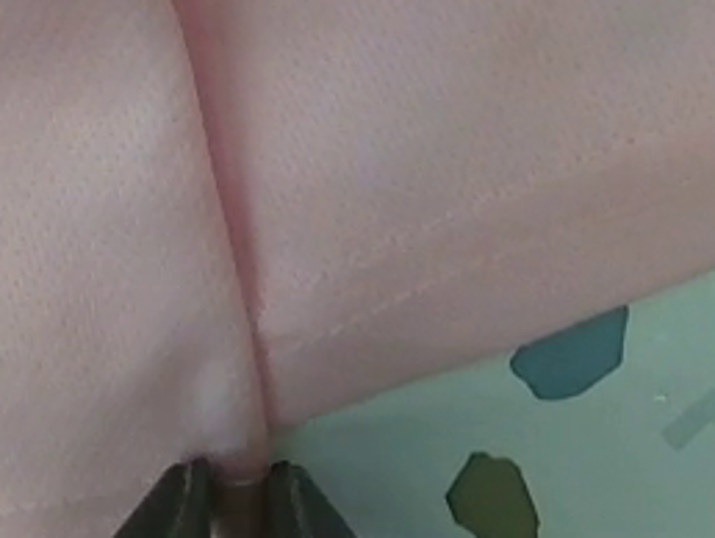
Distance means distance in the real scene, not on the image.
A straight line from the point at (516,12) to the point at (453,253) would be 3 centimeters long.
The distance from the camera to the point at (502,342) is 14 centimeters.
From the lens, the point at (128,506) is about 15 centimeters away.
